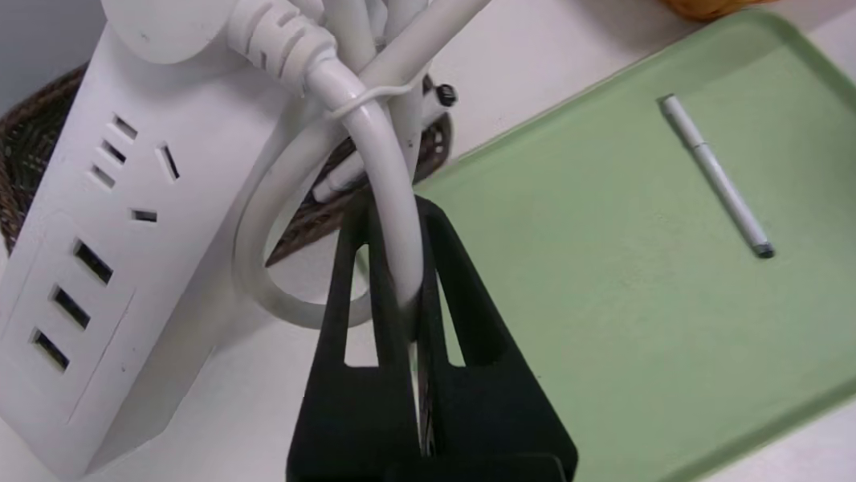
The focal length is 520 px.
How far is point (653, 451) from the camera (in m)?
0.337
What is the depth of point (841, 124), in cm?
37.9
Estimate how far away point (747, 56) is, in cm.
40.6
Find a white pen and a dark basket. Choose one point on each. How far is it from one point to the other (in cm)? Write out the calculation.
White pen: at (746, 222), depth ≈ 36.4 cm
Dark basket: at (22, 137), depth ≈ 38.0 cm
Offset in the image plane ≈ 52.8 cm
Depth offset = 38.0 − 36.4 = 1.6 cm
Distance = √(offset in the image plane² + depth offset²) = √(52.8² + 1.6²) = 52.8 cm
